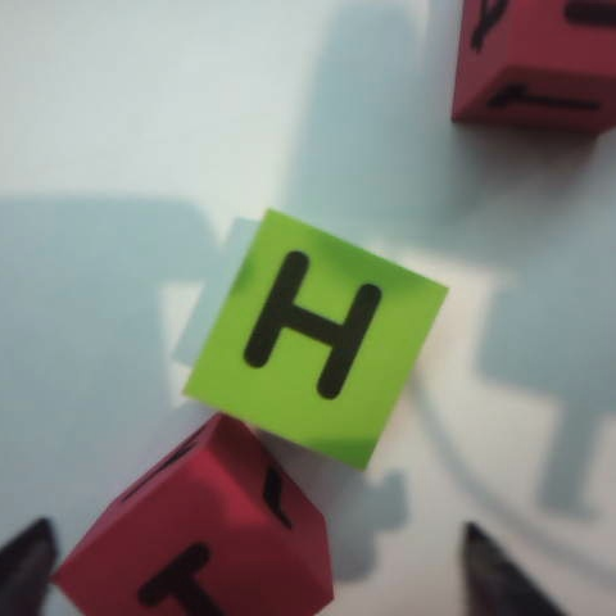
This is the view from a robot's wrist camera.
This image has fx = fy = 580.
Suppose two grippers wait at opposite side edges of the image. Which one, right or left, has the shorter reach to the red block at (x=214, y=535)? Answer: left
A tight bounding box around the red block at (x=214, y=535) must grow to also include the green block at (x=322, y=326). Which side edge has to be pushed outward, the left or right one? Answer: right
